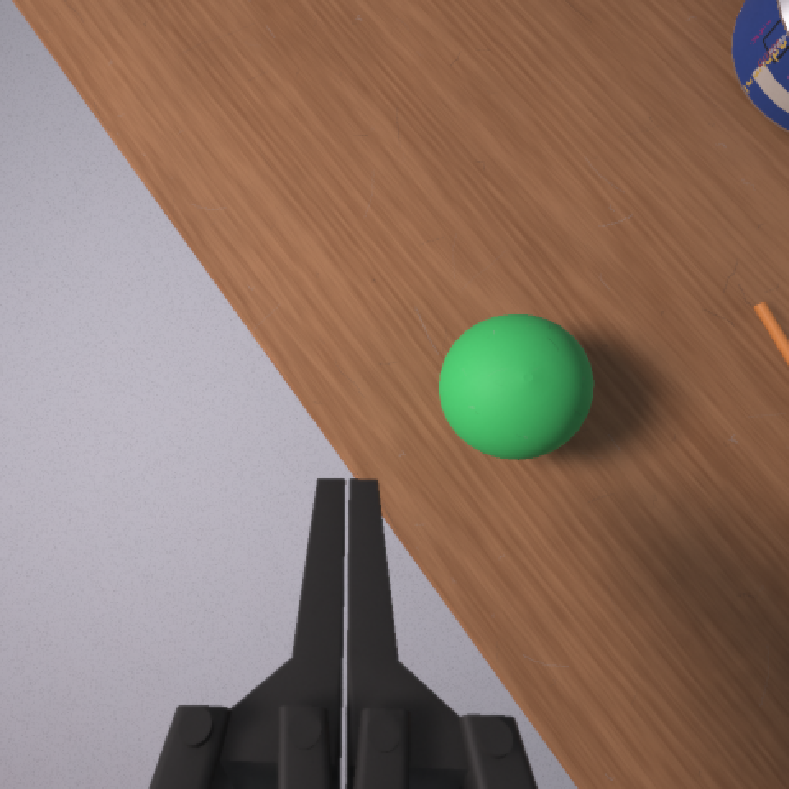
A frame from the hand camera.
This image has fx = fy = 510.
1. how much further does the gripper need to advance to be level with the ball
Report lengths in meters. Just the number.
0.053
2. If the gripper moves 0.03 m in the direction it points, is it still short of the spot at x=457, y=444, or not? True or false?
True
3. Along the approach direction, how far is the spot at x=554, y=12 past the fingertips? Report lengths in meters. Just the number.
0.207
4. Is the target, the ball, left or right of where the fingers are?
right
